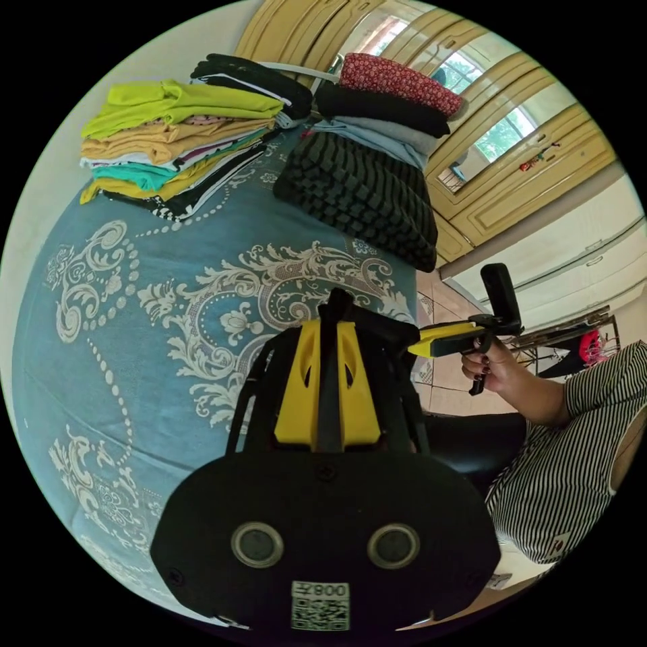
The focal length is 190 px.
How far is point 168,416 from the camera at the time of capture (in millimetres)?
223

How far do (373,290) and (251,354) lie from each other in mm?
295

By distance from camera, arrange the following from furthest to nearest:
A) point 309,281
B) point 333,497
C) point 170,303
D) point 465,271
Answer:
1. point 465,271
2. point 309,281
3. point 170,303
4. point 333,497

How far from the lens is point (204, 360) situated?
26.8 centimetres

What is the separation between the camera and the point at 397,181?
432 mm

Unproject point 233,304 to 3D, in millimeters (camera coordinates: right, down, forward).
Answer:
(-157, -45, 304)

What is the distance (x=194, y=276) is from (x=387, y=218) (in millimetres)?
418

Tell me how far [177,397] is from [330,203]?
478 mm

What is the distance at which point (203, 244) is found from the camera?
30.2cm

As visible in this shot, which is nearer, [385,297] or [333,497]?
[333,497]

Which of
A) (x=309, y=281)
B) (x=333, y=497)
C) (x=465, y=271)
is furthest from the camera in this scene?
(x=465, y=271)

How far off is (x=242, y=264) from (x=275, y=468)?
1.154ft

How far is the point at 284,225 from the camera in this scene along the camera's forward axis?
0.38 metres

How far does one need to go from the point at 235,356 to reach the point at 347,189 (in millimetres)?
390

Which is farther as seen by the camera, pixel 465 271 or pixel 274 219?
pixel 465 271

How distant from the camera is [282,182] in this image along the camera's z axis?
344 millimetres

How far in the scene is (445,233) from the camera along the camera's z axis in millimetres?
1335

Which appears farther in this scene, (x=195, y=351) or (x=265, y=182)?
(x=265, y=182)

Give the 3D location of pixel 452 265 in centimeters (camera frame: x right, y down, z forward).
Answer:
(129.1, -66.6, 161.3)

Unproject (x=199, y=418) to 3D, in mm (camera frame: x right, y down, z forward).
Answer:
(-198, 137, 244)

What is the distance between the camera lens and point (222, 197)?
1.096 ft

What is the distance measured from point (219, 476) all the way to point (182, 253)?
387 millimetres

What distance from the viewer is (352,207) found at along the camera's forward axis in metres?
0.37
